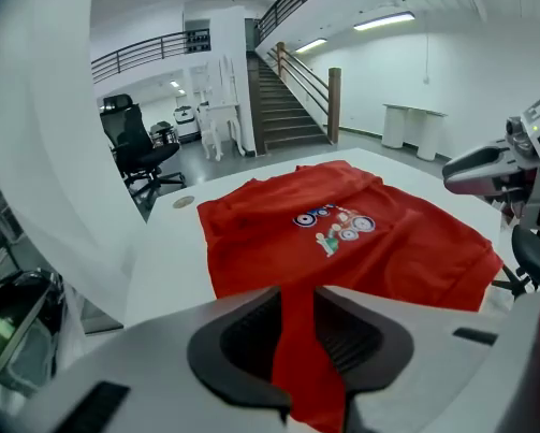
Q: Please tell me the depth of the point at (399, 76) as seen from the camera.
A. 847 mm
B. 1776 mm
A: B
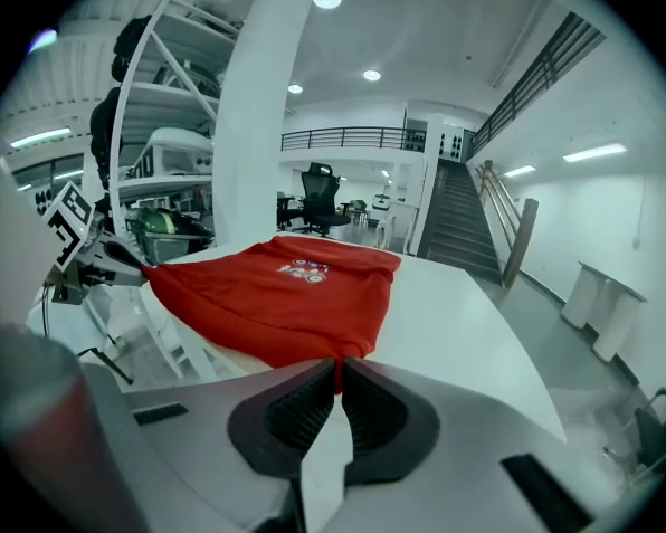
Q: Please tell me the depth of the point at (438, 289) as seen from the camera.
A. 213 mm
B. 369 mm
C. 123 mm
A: B
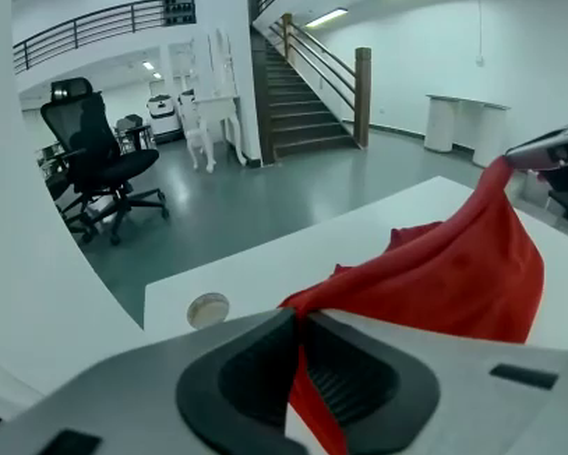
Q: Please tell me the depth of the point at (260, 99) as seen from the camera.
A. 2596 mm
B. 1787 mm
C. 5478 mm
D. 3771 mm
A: B
